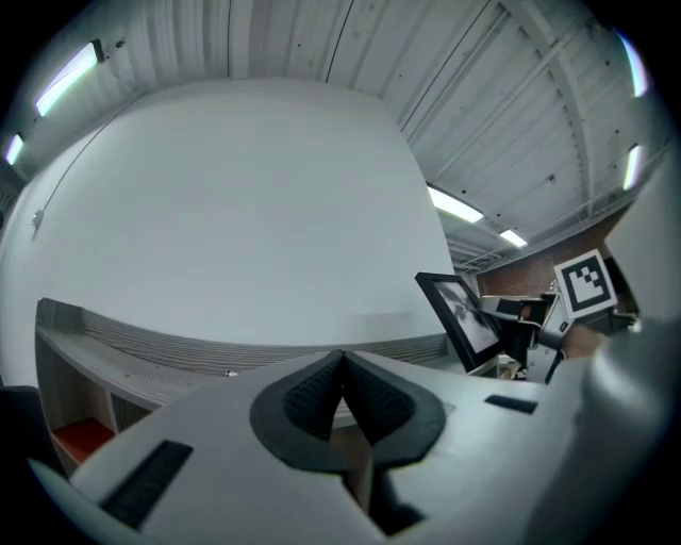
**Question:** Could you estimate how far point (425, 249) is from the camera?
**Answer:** 0.397 m

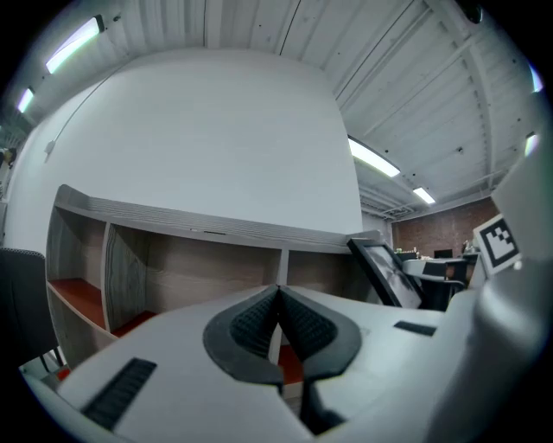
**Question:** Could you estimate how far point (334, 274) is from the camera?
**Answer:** 0.359 m

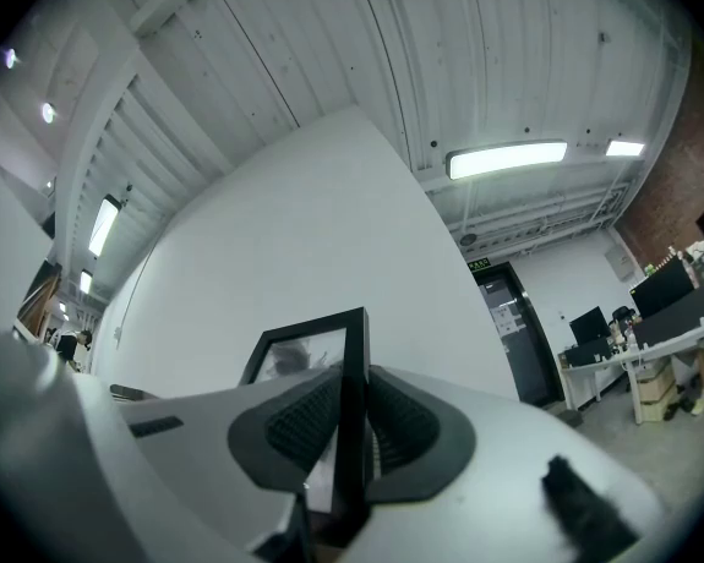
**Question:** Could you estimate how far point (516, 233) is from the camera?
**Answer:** 2.156 m

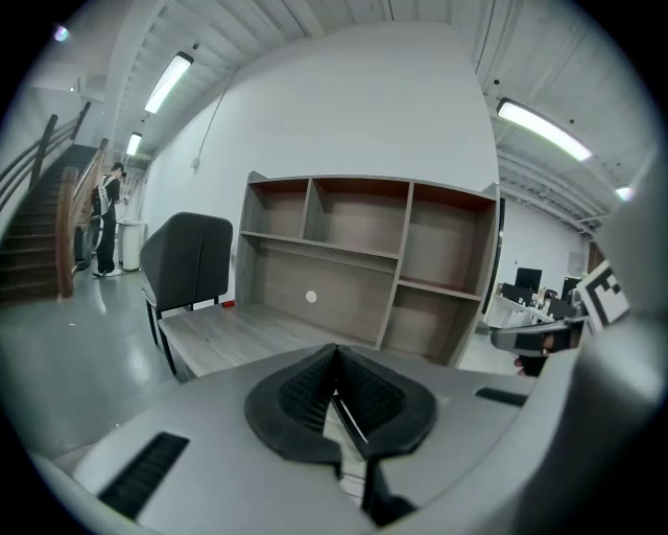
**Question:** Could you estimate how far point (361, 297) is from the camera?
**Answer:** 0.580 m

